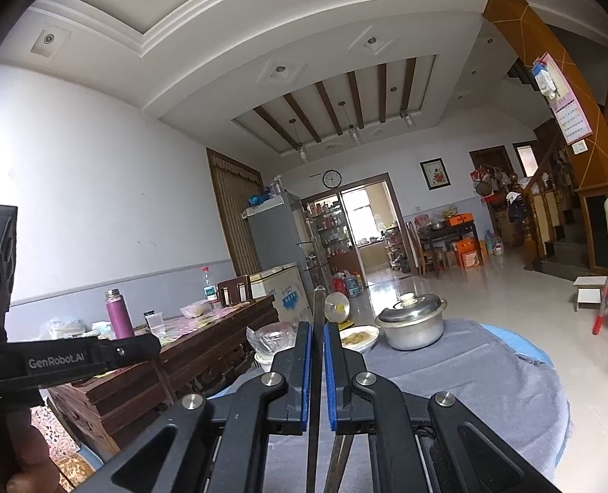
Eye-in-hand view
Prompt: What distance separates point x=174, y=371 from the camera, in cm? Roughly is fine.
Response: 56 cm

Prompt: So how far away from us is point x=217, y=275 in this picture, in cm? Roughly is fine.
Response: 252 cm

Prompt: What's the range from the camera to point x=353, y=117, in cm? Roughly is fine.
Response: 358 cm

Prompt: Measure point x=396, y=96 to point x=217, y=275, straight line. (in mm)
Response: 3414 mm

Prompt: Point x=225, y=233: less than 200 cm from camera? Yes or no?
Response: no

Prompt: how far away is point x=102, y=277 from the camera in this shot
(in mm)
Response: 1250 mm

